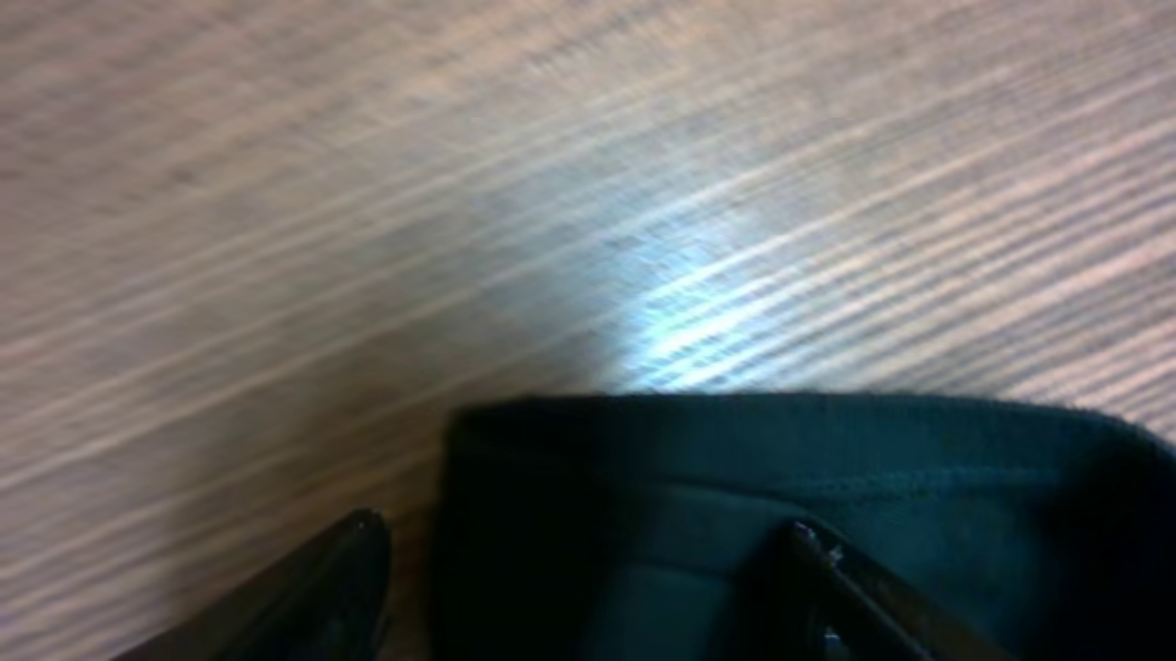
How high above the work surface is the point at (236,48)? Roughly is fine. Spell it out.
zero inches
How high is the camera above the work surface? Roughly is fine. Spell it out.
four inches
